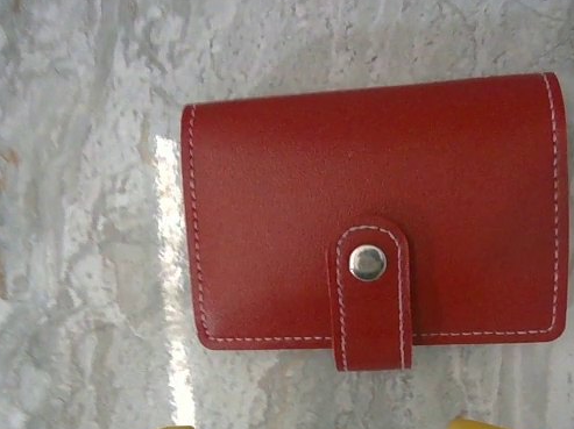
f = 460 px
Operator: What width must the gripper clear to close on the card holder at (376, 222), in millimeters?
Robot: Around 104 mm across.
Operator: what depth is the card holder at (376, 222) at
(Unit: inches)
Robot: Looks like 4.7 in.
